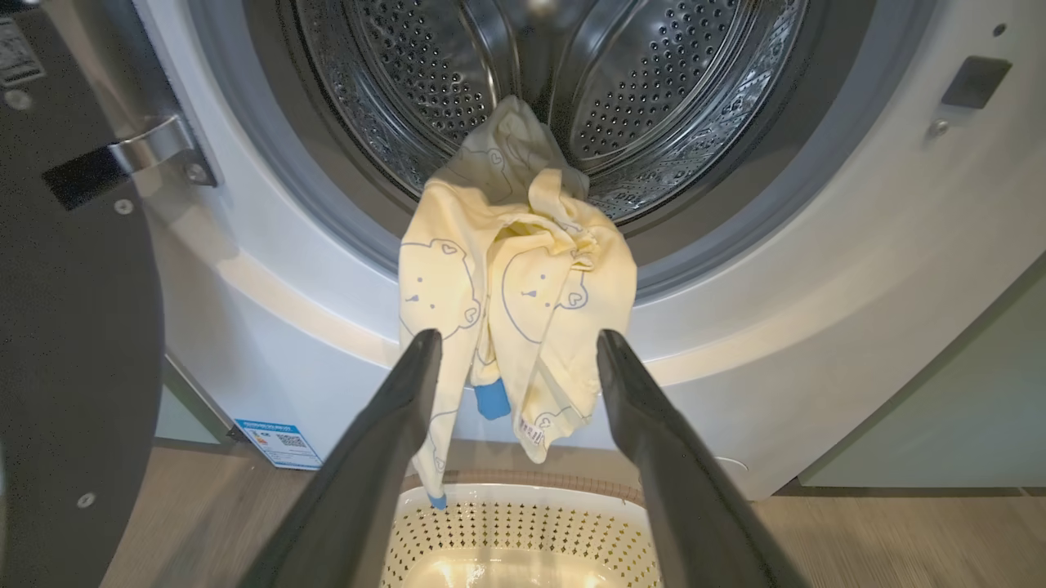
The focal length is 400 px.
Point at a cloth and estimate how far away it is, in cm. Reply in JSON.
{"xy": [517, 266], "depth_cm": 26.5}
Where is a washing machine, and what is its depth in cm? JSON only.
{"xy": [801, 135], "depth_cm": 20.0}
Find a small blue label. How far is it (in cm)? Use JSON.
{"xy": [278, 439], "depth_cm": 43.5}
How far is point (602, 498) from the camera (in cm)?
36.2
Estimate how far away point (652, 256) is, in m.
0.262
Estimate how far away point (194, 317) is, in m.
0.292
